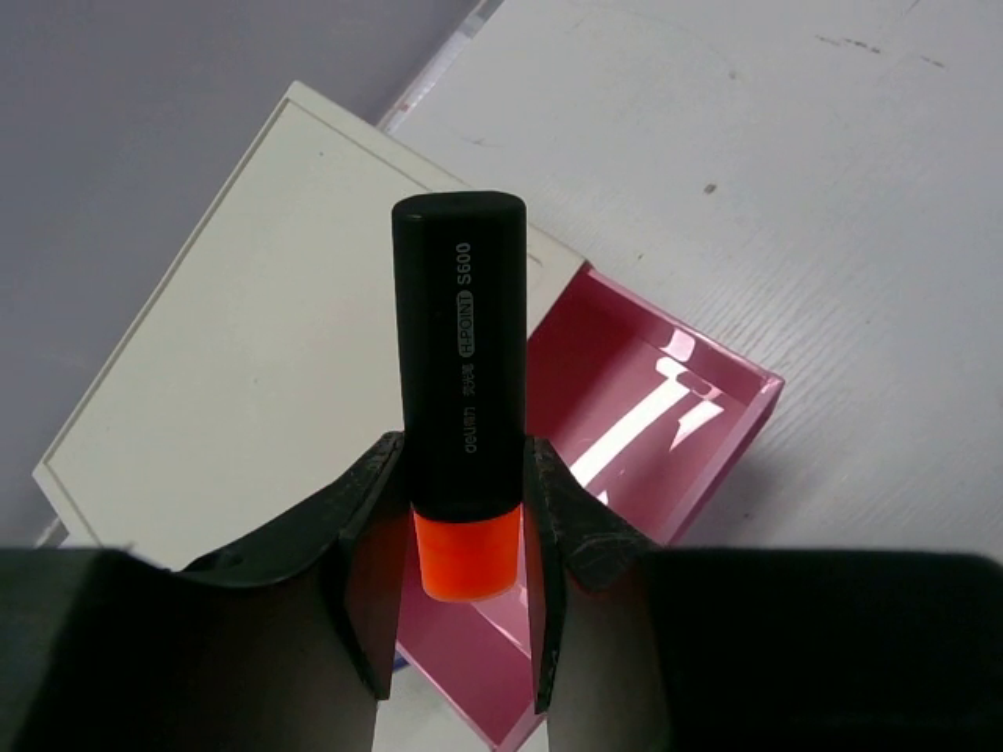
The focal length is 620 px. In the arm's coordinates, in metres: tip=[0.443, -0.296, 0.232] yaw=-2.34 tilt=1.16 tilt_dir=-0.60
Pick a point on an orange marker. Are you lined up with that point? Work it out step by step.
Orange marker: pixel (458, 242)
Where the gripper would land, going straight down: (467, 451)
Offset right in the picture ≈ 0.015 m
Offset up in the picture ≈ 0.034 m
Picture right, in the arm's axes = (cos(yaw), sin(yaw)) = (cos(-2.34), sin(-2.34)) = (-0.696, -0.718)
Picture up, in the arm's axes = (-sin(yaw), cos(yaw)) = (0.718, -0.696)
Move = offset right · picture right + offset up · picture up = 0.015 · (-0.696, -0.718) + 0.034 · (0.718, -0.696) = (0.014, -0.034) m
New position = tip + move = (0.443, -0.296) + (0.014, -0.034) = (0.457, -0.330) m
Distance to move = √(0.014² + (-0.034)²) = 0.037 m
Lined up (within 0.02 m)? 0.037 ≥ 0.02, so no
